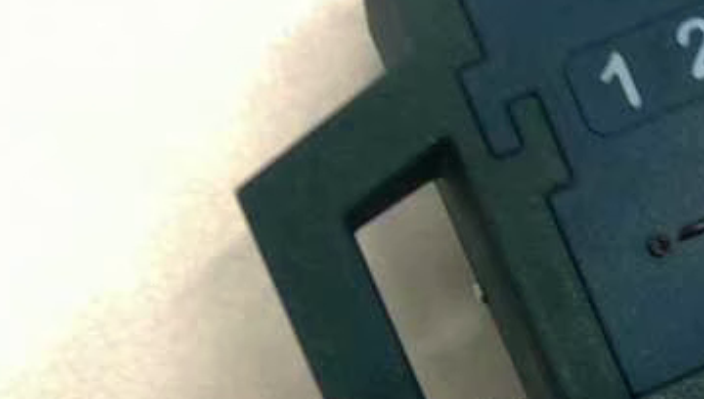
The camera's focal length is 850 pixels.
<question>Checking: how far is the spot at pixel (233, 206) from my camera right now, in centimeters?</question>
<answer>Approx. 23.0 centimeters.</answer>
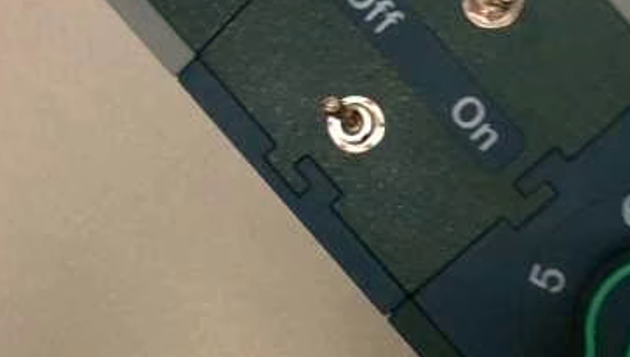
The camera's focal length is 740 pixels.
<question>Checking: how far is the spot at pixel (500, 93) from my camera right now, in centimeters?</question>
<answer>Approx. 21.5 centimeters.</answer>
